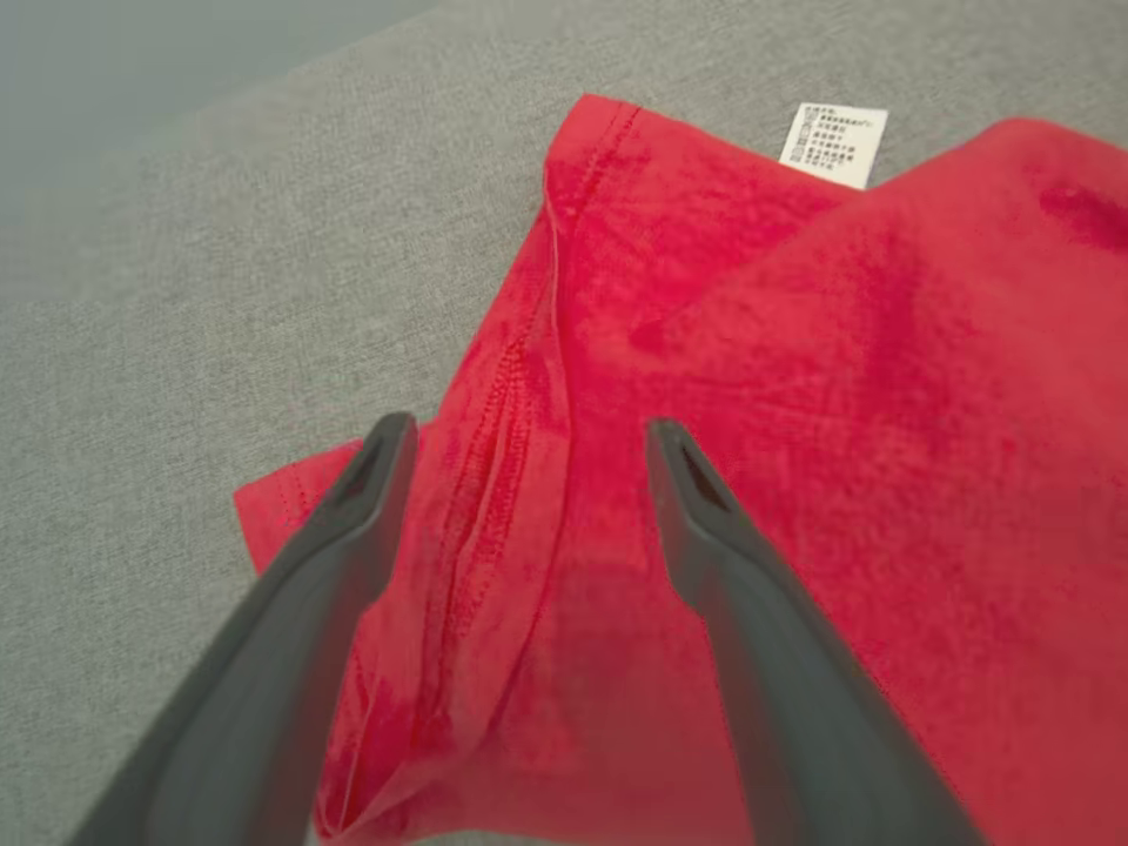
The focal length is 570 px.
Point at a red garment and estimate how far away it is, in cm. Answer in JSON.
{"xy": [949, 354], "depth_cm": 12.6}
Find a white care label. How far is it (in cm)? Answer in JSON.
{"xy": [828, 150], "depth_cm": 17.3}
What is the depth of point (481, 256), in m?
0.18
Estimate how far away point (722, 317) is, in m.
0.15
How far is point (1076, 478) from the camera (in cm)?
11.5
